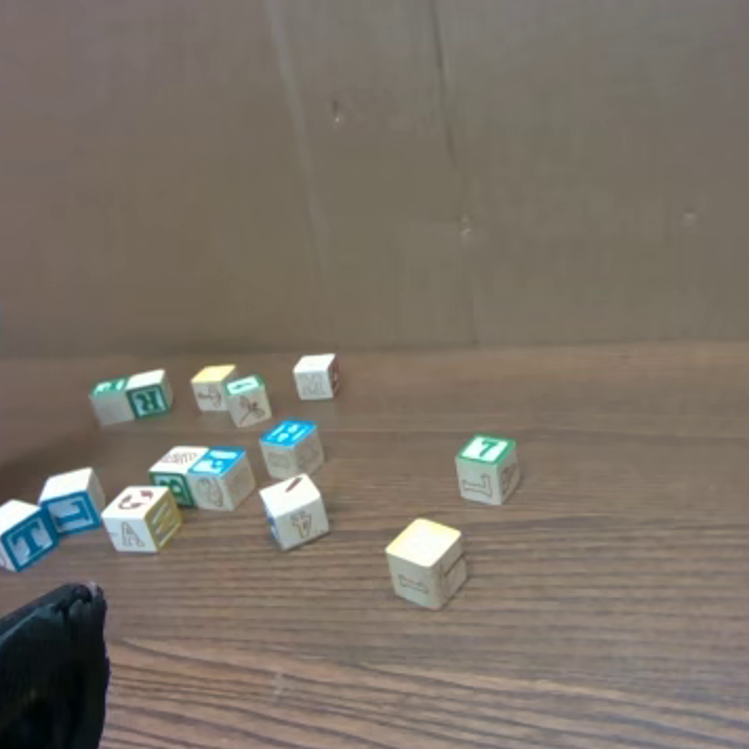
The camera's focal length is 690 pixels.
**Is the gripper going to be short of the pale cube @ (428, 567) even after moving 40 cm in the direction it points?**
no

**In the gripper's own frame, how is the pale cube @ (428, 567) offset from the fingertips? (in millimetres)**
21 mm to the left; 156 mm down; 198 mm forward

